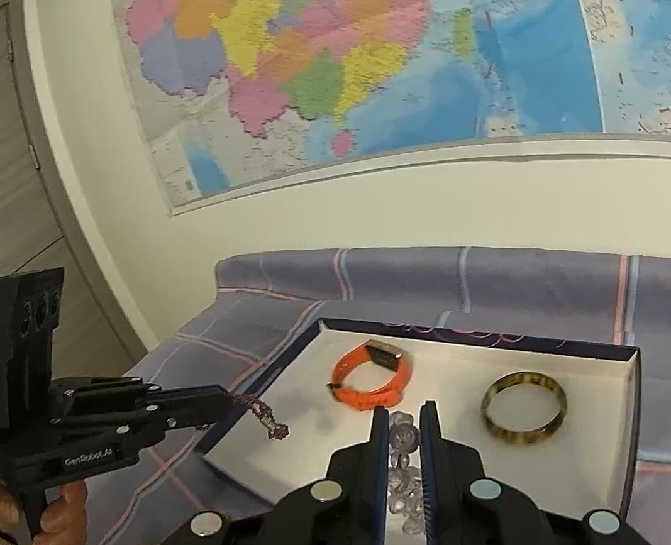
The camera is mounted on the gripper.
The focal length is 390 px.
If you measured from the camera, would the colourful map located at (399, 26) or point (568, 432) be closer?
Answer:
point (568, 432)
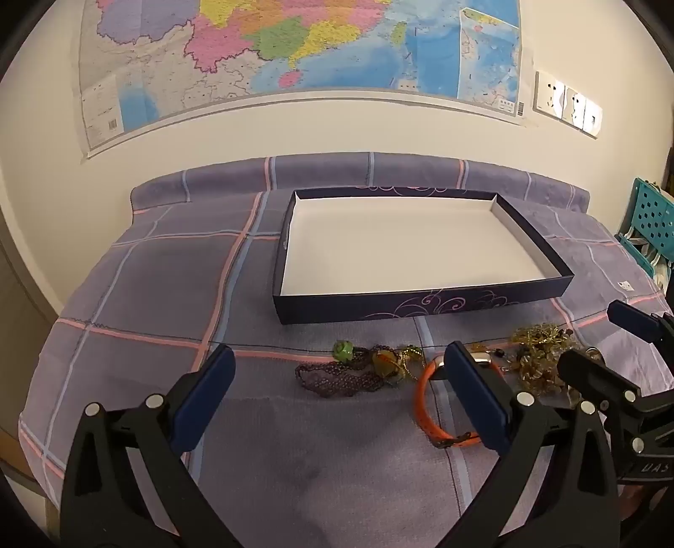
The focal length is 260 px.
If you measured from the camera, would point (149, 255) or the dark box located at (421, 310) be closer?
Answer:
dark box located at (421, 310)
